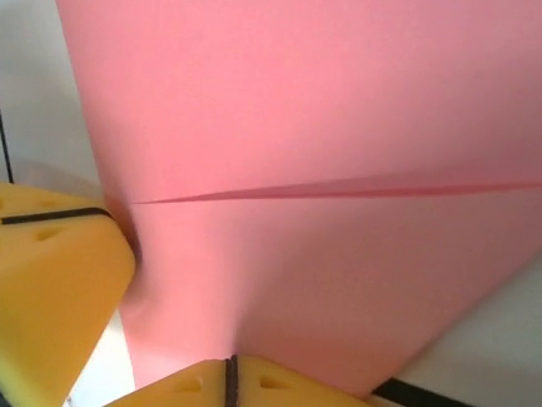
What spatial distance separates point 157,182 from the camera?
10.0 centimetres

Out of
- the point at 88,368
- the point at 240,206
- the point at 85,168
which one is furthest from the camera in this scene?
the point at 88,368

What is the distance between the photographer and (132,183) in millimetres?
106

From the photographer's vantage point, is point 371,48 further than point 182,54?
No

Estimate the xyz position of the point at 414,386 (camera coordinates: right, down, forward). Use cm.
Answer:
(2.0, 2.6, 7.1)

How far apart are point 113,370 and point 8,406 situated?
0.048 m

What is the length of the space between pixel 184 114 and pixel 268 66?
0.022m

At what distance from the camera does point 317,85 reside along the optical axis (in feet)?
0.230

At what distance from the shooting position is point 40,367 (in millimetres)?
87

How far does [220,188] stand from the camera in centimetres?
8.8

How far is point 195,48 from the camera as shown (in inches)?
3.31

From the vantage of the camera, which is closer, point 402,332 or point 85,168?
point 402,332

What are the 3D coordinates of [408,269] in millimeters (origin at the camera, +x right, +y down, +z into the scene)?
(18, 9, 67)

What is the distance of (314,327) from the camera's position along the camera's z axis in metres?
0.080

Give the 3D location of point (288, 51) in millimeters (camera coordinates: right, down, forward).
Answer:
(2, -22, 72)

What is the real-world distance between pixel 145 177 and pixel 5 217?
0.101 ft

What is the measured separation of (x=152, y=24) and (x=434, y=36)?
53mm

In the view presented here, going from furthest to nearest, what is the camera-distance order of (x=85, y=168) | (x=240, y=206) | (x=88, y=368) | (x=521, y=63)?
(x=88, y=368) → (x=85, y=168) → (x=240, y=206) → (x=521, y=63)

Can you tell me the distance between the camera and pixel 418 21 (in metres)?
0.059

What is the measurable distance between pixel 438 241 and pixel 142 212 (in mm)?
65

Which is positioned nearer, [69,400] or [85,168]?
[85,168]

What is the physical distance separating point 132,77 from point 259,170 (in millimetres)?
37

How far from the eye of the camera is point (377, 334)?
7.3 cm
